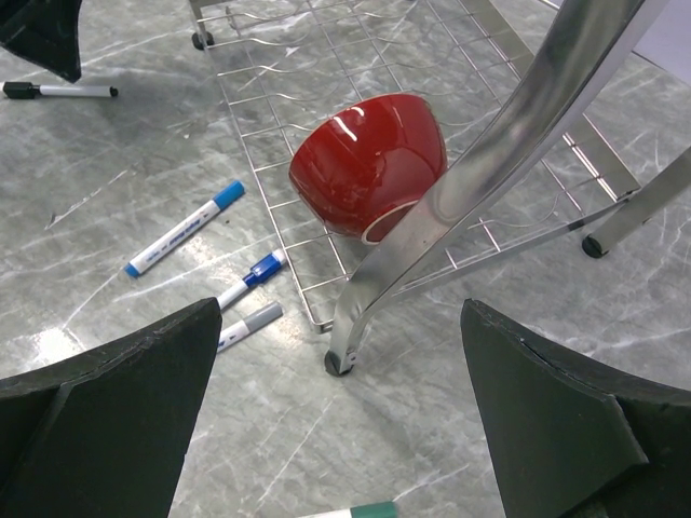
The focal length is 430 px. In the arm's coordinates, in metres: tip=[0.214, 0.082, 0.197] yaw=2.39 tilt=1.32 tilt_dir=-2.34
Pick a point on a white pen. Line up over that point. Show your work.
White pen: at (233, 191)
Where the gripper would land: (336, 390)
Offset right in the image ≈ -0.096 m
Offset up in the image ≈ 0.172 m
Image right, in the arm's axes = (cos(yaw), sin(yaw)) = (cos(2.39), sin(2.39)) = (-0.731, 0.683)
Image up, in the arm's axes = (-sin(yaw), cos(yaw)) = (-0.683, -0.731)
Move = offset right · image right + offset up · image up = -0.096 · (-0.731, 0.683) + 0.172 · (-0.683, -0.731) = (-0.047, -0.191) m
Target = tip + move = (0.214, 0.082) + (-0.047, -0.191) = (0.167, -0.109) m
Length of the move = √((-0.047)² + (-0.191)²) = 0.197 m
Already lined up (within 0.02 m)? 0.197 ≥ 0.02, so no
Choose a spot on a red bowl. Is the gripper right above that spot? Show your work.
Red bowl: at (365, 166)
Where the gripper would land: (336, 390)
Offset right in the image ≈ 0.015 m
Offset up in the image ≈ 0.114 m
Image right, in the arm's axes = (cos(yaw), sin(yaw)) = (cos(2.39), sin(2.39)) = (-0.731, 0.683)
Image up, in the arm's axes = (-sin(yaw), cos(yaw)) = (-0.683, -0.731)
Move = offset right · image right + offset up · image up = 0.015 · (-0.731, 0.683) + 0.114 · (-0.683, -0.731) = (-0.089, -0.073) m
Target = tip + move = (0.214, 0.082) + (-0.089, -0.073) = (0.125, 0.009) m
Length of the move = √((-0.089)² + (-0.073)²) = 0.115 m
Lined up (within 0.02 m)? 0.115 ≥ 0.02, so no
